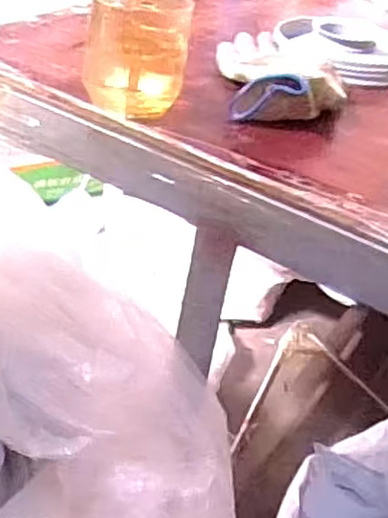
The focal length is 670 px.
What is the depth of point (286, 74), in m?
0.555
